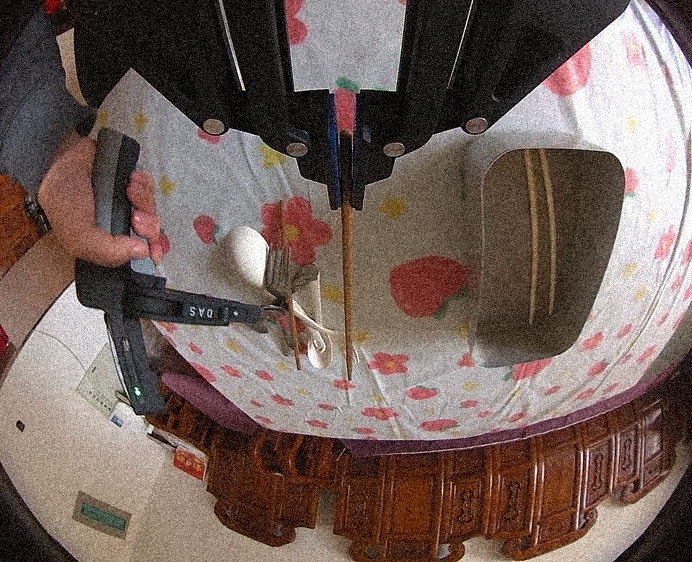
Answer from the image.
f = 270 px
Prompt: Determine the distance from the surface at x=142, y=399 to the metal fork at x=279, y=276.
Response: 163 mm

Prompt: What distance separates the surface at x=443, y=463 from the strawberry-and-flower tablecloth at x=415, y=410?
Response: 828 mm

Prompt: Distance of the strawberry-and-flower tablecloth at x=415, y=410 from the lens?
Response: 415 mm

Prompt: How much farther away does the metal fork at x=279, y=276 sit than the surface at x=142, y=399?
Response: 111 mm

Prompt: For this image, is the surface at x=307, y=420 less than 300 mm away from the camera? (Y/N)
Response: N

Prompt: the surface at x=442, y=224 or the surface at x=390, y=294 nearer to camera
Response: the surface at x=442, y=224

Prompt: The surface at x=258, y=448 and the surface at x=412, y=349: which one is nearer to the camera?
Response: the surface at x=412, y=349

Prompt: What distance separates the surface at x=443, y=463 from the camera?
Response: 885 mm

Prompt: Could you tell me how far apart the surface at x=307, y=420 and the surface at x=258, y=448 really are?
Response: 326 mm

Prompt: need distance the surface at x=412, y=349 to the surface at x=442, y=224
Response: 170 mm

